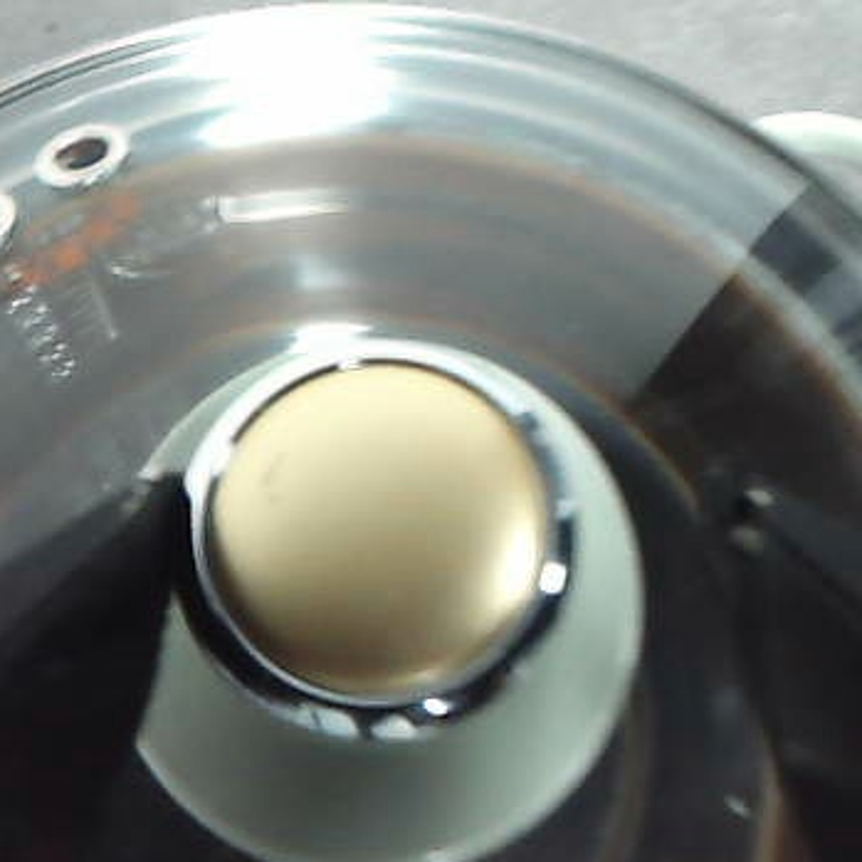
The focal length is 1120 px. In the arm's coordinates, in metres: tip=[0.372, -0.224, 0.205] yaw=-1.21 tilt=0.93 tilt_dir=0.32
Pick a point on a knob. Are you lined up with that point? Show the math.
Knob: at (381, 534)
Spot straight below the gripper: (445, 502)
Gap right in the picture ≈ -0.008 m
Gap up in the picture ≈ -0.006 m
Picture right, in the arm's axes = (cos(yaw), sin(yaw)) = (cos(-1.21), sin(-1.21)) = (0.353, -0.936)
Picture up, in the arm's axes = (-sin(yaw), cos(yaw)) = (0.936, 0.353)
Move = gap right × picture right + gap up × picture up = -0.008 × (0.353, -0.936) + (-0.006) × (0.936, 0.353) = (-0.008, 0.005) m
Target = tip + move = (0.372, -0.224) + (-0.008, 0.005) = (0.364, -0.219) m
Length of the move = √((-0.008)² + 0.005²) = 0.009 m
Lined up (within 0.02 m)? 0.009 < 0.02, so yes
